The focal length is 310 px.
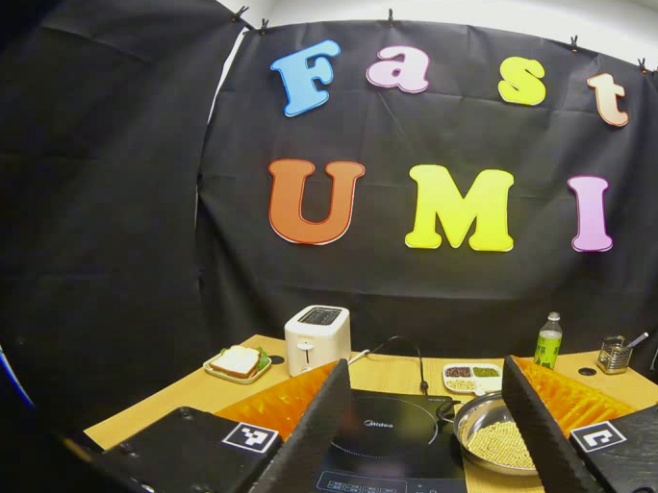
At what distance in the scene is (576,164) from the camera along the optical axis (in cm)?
72.5

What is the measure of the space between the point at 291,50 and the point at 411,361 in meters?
1.291

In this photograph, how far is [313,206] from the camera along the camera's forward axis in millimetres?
949

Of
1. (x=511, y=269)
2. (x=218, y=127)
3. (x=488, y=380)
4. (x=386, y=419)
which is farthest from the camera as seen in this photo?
(x=218, y=127)

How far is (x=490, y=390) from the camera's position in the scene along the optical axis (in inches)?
20.36

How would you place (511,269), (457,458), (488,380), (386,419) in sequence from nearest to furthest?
(457,458), (386,419), (488,380), (511,269)

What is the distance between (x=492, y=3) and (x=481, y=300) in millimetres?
1451

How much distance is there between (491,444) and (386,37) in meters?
1.369

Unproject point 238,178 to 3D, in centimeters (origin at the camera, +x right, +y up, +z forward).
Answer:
(-32.3, 25.0, 100.4)

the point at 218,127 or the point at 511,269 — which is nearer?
the point at 511,269

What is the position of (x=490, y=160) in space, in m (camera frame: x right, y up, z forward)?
(0.487, 0.311, 0.825)

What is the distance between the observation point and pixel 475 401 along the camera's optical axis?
42.5 centimetres

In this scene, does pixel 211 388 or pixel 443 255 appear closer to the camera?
pixel 211 388

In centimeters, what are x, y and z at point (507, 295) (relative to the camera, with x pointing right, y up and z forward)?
(51.5, -17.5, 78.7)

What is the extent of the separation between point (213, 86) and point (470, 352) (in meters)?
1.392

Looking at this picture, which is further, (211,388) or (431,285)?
(431,285)

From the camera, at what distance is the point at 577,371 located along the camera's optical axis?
52.0 cm

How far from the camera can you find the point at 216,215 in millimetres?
1016

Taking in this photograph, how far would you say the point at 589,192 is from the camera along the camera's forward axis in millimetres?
702

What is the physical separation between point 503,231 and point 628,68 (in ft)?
3.517

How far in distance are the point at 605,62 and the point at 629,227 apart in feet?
2.695

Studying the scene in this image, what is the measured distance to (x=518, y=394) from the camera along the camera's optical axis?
9.7 cm

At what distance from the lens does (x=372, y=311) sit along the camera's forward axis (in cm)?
89.4
